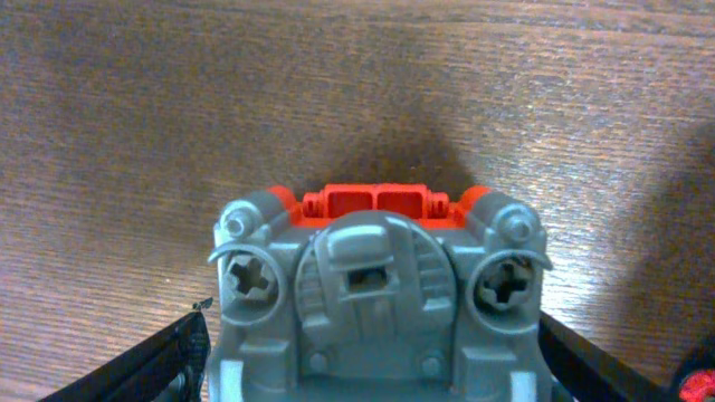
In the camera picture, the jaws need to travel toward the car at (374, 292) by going up.
